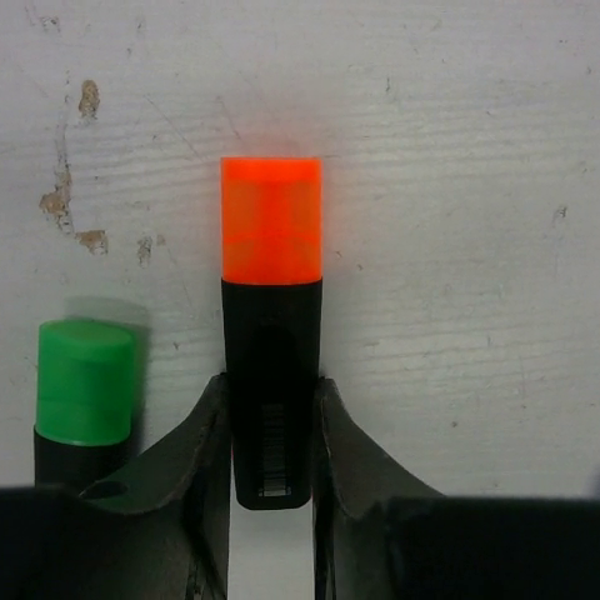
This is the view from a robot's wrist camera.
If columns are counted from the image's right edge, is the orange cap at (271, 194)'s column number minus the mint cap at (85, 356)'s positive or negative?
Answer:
negative
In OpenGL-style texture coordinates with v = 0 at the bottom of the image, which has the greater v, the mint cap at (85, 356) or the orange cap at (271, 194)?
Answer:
the orange cap
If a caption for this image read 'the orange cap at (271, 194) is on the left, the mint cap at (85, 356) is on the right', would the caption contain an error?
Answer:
yes
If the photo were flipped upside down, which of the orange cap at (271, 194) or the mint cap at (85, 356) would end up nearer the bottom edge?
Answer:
the orange cap
